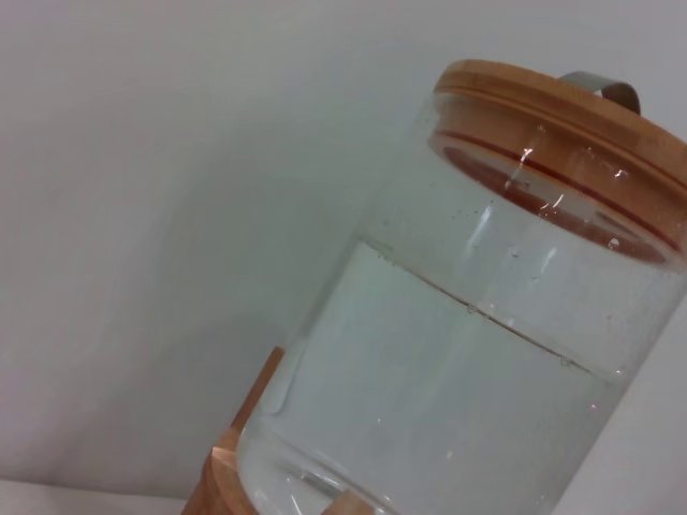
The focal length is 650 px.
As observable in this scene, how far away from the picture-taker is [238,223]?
0.397 m

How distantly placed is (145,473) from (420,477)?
0.225 m

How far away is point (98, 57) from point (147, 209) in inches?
3.29

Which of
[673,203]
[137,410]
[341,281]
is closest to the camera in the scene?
[673,203]

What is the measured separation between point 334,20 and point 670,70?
28.7cm

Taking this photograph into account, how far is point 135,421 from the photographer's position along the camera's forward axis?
0.414m

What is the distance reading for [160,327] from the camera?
15.69 inches

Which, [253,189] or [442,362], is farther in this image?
[253,189]

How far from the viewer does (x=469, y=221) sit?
0.266 m

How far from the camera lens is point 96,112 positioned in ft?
1.113

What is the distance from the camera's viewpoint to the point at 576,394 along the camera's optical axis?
26.7 centimetres

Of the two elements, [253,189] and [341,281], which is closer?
[341,281]

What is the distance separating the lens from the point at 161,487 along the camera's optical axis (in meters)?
0.439

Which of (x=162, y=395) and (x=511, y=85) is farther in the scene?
(x=162, y=395)

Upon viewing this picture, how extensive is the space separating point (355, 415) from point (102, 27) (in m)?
0.227

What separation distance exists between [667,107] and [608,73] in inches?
3.04

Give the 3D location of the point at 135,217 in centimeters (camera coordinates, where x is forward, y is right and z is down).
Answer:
(36.7, -11.2, -2.4)

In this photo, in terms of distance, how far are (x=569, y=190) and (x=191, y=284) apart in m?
0.233

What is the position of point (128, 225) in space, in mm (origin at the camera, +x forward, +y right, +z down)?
(367, -116, -19)

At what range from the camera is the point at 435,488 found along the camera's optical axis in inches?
10.93

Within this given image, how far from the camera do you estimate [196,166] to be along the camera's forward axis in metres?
0.373

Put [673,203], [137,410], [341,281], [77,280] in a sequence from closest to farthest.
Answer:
[673,203]
[341,281]
[77,280]
[137,410]

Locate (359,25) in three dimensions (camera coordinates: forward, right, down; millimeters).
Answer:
(387, 13, -139)
